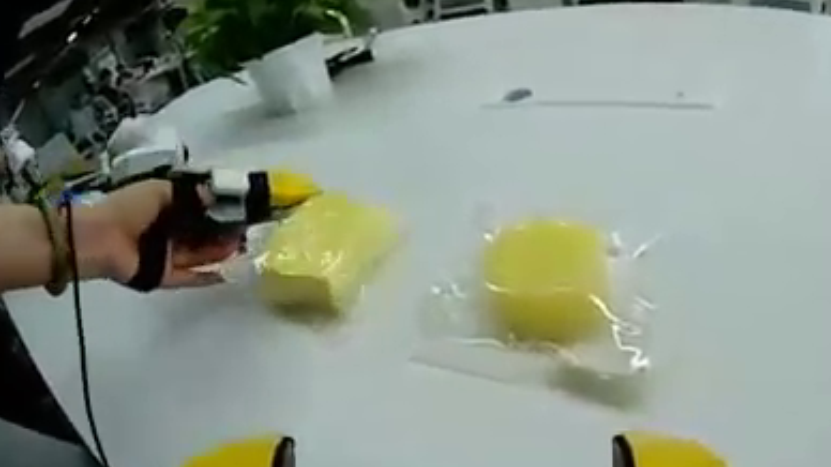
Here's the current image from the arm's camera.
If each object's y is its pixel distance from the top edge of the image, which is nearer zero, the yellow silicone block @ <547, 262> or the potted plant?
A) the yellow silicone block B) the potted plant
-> B
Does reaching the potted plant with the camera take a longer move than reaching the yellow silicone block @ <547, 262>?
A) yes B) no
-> A
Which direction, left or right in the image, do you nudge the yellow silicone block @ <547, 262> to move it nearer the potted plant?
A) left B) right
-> A
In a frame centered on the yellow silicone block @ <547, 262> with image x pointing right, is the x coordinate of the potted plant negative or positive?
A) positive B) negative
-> B
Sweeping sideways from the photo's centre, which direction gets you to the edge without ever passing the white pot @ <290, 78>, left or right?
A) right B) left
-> A
